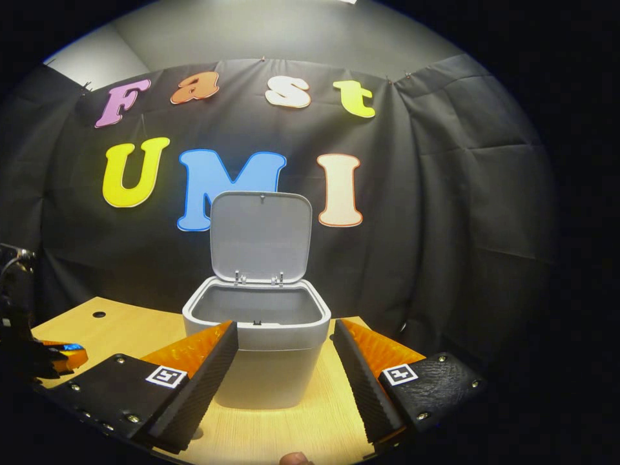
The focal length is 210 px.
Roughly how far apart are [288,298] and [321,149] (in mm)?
559

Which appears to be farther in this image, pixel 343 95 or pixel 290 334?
pixel 343 95

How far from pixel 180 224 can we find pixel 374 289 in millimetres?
756

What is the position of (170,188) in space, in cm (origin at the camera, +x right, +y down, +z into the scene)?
(-45.4, -16.9, 55.3)

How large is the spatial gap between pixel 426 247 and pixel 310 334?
0.702 meters

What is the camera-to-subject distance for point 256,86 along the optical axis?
59.5cm

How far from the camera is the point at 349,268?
2.384 feet

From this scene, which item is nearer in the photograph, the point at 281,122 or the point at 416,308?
the point at 281,122

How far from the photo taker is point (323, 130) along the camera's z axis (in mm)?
668

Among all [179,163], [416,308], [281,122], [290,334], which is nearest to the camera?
[290,334]

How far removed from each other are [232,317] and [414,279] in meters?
0.752

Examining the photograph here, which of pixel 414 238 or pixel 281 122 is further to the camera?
pixel 414 238

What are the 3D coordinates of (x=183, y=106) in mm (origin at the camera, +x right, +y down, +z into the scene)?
(-463, -561, 533)

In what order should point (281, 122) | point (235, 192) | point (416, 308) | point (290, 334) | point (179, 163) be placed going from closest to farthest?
point (290, 334) < point (235, 192) < point (179, 163) < point (281, 122) < point (416, 308)

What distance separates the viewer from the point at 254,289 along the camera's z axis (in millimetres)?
386

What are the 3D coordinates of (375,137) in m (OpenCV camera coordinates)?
(0.271, -0.427, 0.720)

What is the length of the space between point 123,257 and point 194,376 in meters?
0.763

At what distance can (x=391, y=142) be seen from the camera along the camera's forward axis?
72.6 cm

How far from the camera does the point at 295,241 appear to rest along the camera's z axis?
41.0 cm

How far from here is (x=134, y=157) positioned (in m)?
0.503

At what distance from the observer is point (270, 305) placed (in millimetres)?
399

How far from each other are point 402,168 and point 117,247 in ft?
3.744

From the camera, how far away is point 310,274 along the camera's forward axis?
2.265ft
